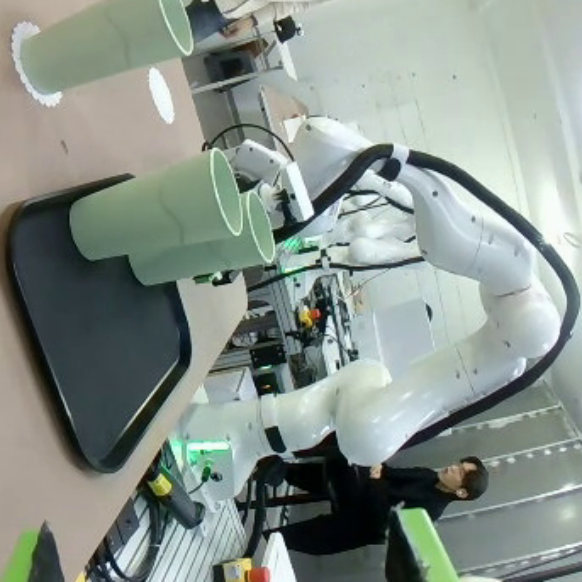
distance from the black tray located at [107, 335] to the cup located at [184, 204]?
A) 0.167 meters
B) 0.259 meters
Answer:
A
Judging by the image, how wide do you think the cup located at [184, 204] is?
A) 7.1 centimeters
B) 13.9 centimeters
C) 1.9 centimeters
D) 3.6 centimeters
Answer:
A
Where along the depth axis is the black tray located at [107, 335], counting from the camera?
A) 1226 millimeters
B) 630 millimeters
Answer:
B
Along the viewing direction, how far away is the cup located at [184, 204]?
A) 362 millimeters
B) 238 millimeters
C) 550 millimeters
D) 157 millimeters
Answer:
C
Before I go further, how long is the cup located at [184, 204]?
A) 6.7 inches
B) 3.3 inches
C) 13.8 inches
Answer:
A
